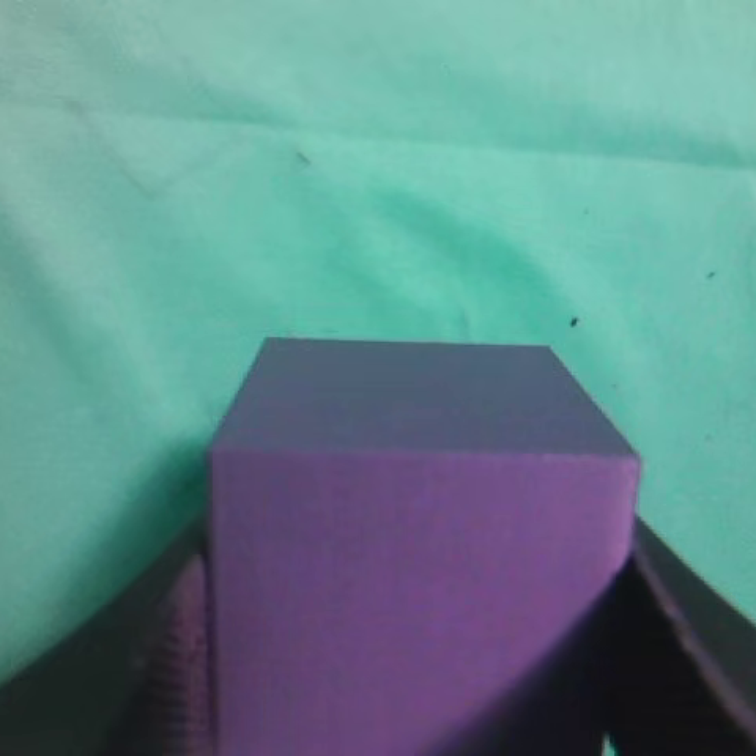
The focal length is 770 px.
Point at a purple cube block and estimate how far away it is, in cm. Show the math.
Position in the image: (422, 503)
Endpoints: (211, 547), (629, 547)
Size in pixels = 629 - 211 = 418 px
Real size ~ 5.4 cm
Depth = focal length * real size / size in pixels = 770 * 5.4 / 418 = 9.9 cm
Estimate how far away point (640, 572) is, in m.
0.100
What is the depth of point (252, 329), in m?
0.217
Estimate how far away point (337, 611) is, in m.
0.100
